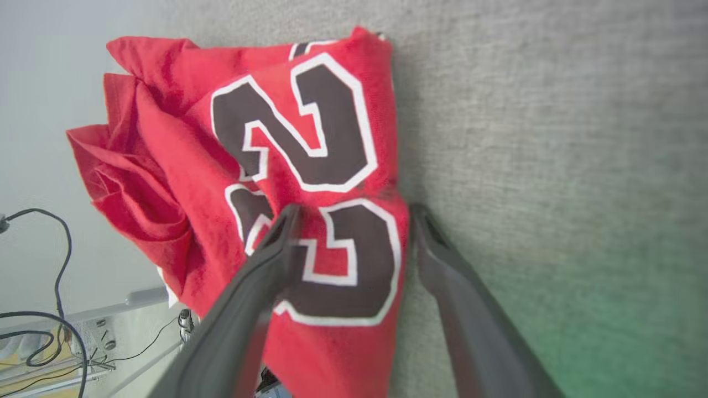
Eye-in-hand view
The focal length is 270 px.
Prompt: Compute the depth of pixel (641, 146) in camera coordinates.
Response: 55 mm

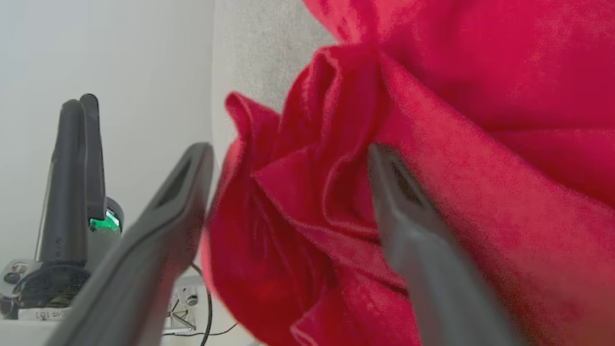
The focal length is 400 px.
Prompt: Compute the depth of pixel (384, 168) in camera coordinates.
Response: 98 mm

